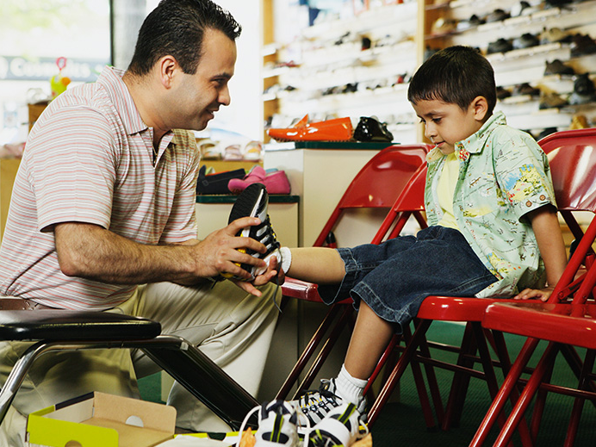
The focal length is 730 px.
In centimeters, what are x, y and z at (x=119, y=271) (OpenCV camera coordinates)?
(-40, 11, 162)

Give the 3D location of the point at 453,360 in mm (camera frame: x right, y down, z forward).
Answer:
(744, 655, 3484)

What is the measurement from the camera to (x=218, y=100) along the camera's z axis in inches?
74.5

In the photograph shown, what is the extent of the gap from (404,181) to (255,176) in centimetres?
54

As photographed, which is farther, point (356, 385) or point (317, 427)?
point (356, 385)

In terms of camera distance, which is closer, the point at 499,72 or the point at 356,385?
the point at 356,385

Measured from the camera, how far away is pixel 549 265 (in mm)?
1749

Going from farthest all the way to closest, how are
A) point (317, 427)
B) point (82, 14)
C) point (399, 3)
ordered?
point (82, 14) > point (399, 3) > point (317, 427)

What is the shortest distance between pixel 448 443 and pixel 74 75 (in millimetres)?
6910

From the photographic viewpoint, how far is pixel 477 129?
78.6 inches

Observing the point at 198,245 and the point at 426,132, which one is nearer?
the point at 198,245

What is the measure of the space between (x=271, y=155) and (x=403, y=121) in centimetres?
343

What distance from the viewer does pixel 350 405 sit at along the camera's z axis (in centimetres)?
146

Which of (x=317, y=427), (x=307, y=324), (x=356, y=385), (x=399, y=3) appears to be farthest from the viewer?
(x=399, y=3)

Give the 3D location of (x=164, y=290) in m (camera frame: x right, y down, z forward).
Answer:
(-0.38, 0.19, 2.04)

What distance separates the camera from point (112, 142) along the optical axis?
1.71 metres

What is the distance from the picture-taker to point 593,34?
468 cm

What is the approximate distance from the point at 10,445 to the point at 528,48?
4.35m

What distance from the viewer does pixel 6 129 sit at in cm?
437

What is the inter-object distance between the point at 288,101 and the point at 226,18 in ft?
20.4

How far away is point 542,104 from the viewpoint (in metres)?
4.87

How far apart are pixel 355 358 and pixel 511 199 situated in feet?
1.80

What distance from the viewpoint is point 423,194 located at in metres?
2.35
